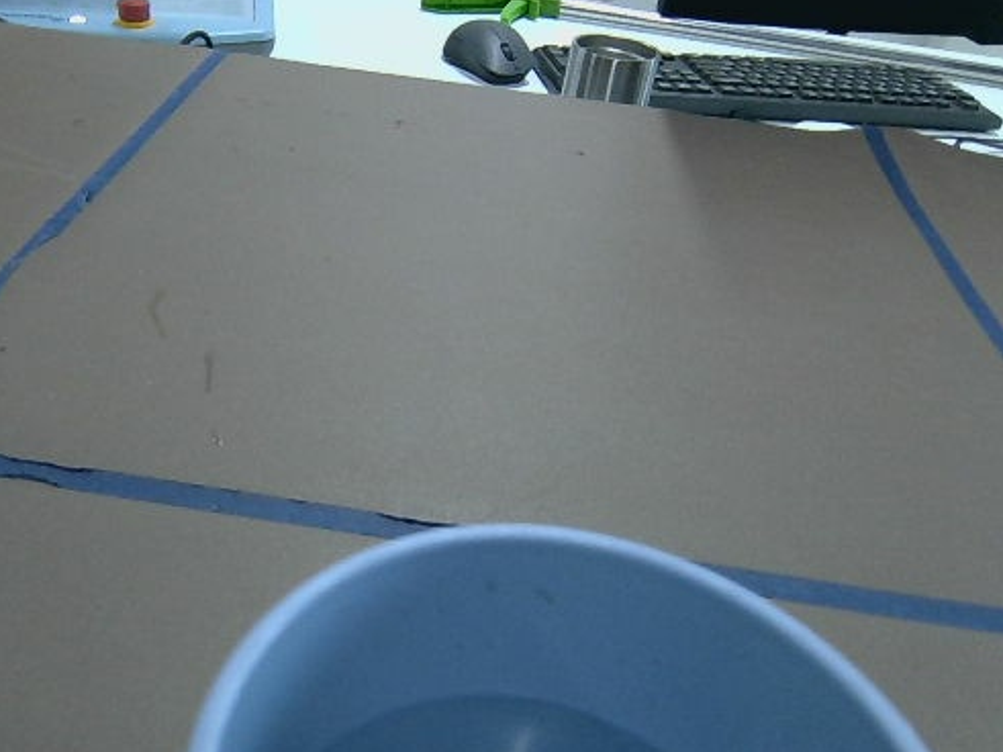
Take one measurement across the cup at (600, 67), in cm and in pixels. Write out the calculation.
Physical size ~ 5.6 cm
Endpoints: (567, 63), (654, 74)
Size in the image = sqrt((654 - 567)**2 + (74 - 63)**2) = 88 px
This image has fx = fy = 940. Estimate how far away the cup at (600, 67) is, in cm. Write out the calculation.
Distance = focal length * physical size / size in the image = 940 * 5.6 / 88 = 59.8 cm
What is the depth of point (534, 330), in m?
0.37
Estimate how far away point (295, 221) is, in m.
0.42
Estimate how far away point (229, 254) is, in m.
0.40
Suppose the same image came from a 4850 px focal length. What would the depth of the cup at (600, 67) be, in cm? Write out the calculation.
Distance = focal length * physical size / size in the image = 4850 * 5.6 / 88 = 308.6 cm
